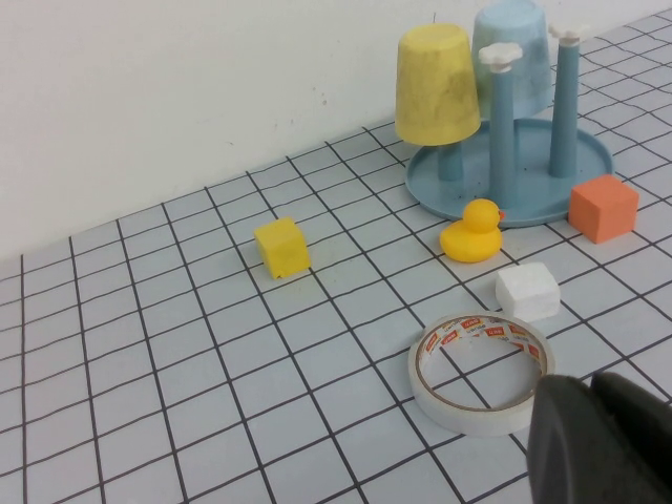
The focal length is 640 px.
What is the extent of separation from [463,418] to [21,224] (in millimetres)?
475

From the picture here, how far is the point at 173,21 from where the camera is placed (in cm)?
59.5

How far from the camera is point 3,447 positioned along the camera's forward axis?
1.460ft

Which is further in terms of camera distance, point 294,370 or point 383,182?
point 383,182

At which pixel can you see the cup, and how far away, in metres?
(530, 74), 0.527 metres

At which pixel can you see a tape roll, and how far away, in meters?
[480,372], 0.427 meters

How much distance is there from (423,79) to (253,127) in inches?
8.60

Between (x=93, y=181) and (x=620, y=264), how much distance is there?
488 millimetres

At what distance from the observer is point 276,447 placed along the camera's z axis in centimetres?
40.6

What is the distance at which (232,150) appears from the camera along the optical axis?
686mm

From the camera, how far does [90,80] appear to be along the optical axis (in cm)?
59.0

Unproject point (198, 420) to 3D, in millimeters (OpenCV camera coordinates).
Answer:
(-94, 110, 435)

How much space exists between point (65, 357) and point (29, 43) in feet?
0.891

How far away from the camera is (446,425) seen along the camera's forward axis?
0.394 metres

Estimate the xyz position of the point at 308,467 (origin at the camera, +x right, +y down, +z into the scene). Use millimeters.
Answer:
(-18, 128, 391)

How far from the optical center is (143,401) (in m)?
0.457

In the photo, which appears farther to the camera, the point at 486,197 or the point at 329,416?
the point at 486,197

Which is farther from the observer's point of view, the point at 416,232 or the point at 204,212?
the point at 204,212

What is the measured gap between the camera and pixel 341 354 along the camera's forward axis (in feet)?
1.513
